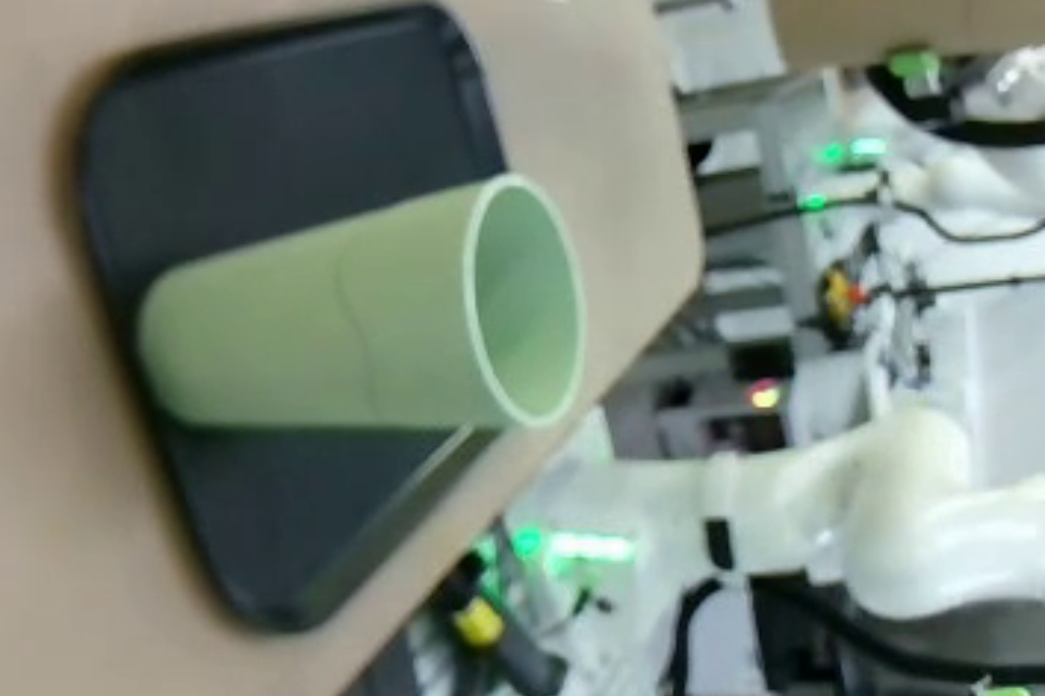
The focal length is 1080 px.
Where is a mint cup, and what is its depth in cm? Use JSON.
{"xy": [420, 314], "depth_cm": 33.2}
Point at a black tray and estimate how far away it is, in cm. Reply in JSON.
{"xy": [243, 137], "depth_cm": 46.6}
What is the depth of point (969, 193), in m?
2.11
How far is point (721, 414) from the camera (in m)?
3.14
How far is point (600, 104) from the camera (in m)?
0.87
